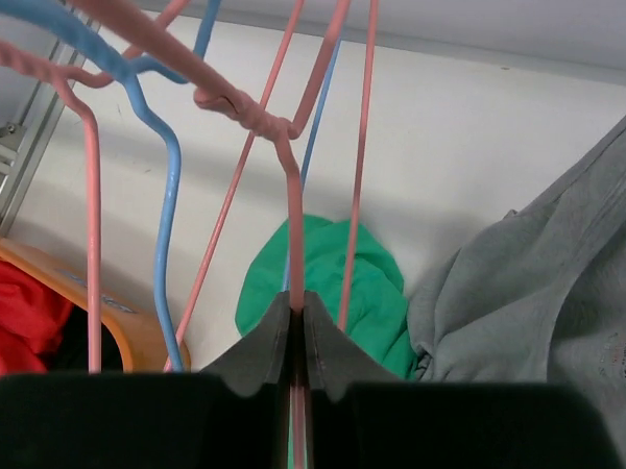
Operator: Does the red garment at (x=15, y=315) have to be pushed rightward to align with the gripper, assuming the gripper remains in place?
(A) Yes
(B) No
Robot: (A) Yes
Operator: Depth from the camera, the red garment at (x=15, y=315) as reference: is the grey garment at (x=530, y=304) closer or farther?
(A) closer
(B) farther
Robot: (A) closer
Operator: Which horizontal direction in the frame leads the grey garment at (x=530, y=304) to the red garment at (x=15, y=315)?
(A) right
(B) left
Robot: (B) left
